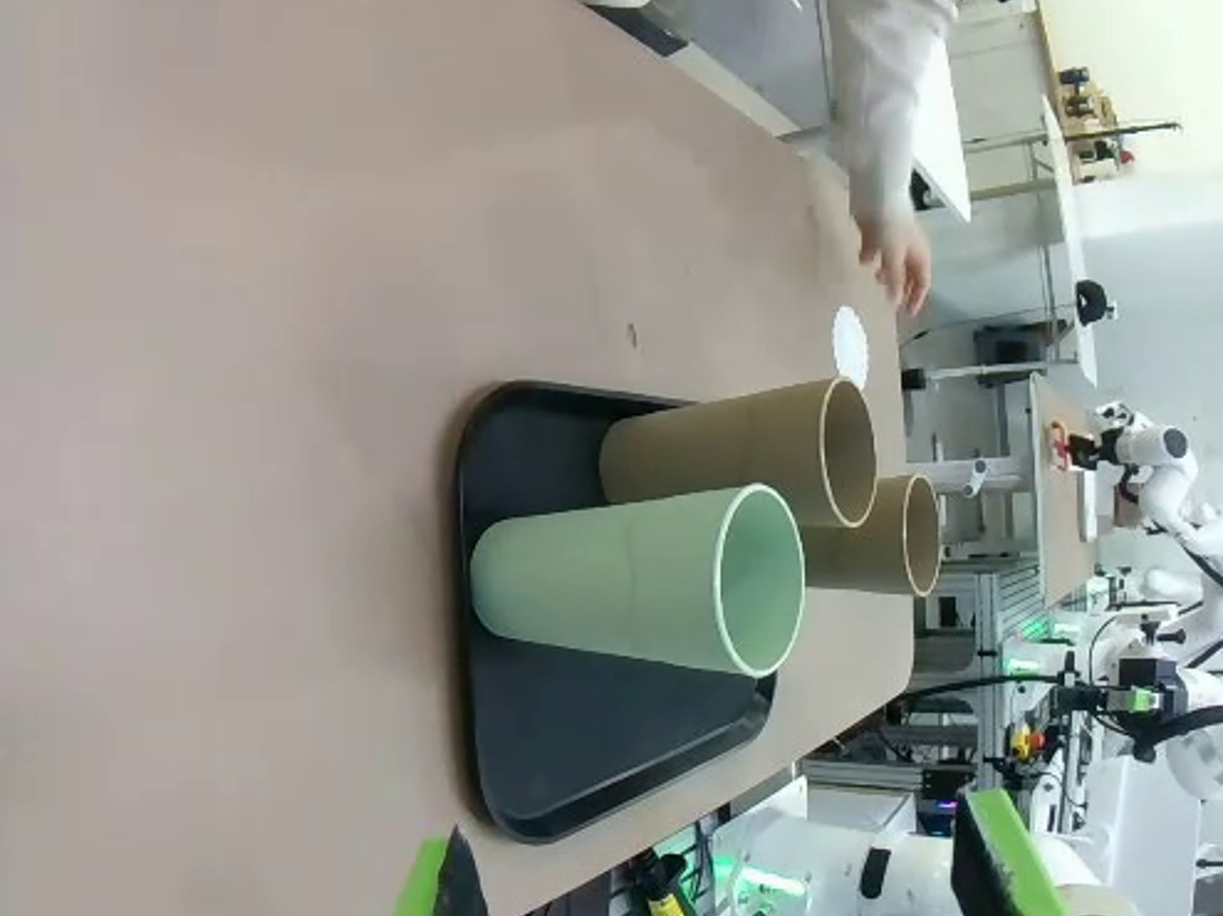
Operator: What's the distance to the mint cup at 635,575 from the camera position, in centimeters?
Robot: Its depth is about 39.4cm.
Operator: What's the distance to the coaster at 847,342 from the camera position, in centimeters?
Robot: Its depth is about 95.0cm.
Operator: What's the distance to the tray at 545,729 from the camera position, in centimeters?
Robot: Its depth is about 50.4cm.
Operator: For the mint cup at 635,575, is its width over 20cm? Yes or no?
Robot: No
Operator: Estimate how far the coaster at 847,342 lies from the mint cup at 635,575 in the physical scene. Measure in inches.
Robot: roughly 24.4in
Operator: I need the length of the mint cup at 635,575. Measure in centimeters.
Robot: 17.2cm or so.
